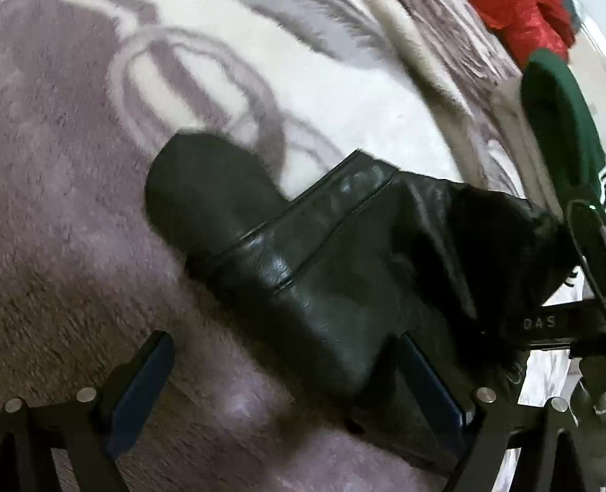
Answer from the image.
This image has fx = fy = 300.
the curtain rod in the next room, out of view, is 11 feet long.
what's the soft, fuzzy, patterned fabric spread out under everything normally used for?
keeping warm or covering a bed
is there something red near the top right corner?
yes, there is
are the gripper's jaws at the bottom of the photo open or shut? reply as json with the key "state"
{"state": "open"}
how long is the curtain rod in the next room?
the curtain rod in the next room is 11 feet long.
Could you estimate how far point column 299, row 59 is from the camera? I need it in meters.
The depth is 0.192 metres.
